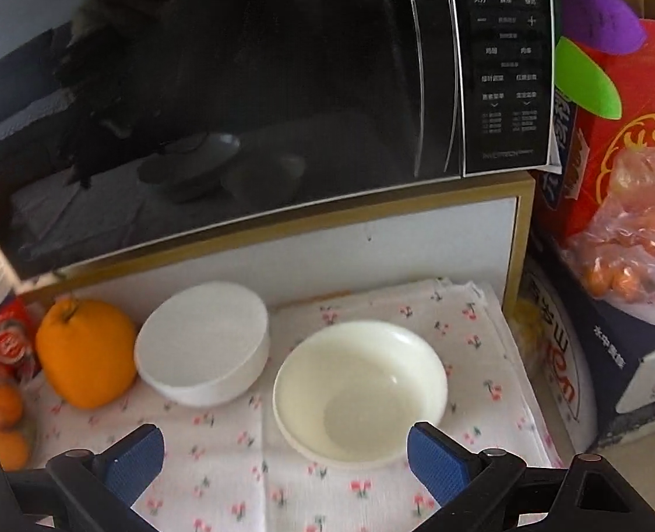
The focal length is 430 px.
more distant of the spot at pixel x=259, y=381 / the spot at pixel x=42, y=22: The spot at pixel x=259, y=381
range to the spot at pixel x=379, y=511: 0.240 m
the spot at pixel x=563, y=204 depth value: 0.505 m
